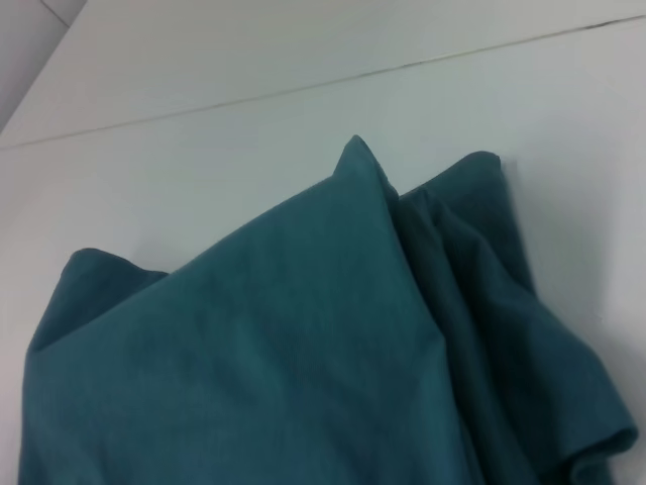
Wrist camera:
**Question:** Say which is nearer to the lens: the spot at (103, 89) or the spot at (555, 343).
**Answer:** The spot at (555, 343)

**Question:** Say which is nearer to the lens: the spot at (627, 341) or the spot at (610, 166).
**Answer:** The spot at (627, 341)

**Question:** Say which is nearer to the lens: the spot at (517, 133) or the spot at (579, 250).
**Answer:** The spot at (579, 250)

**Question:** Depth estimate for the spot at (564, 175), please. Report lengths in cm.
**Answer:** 28.1 centimeters

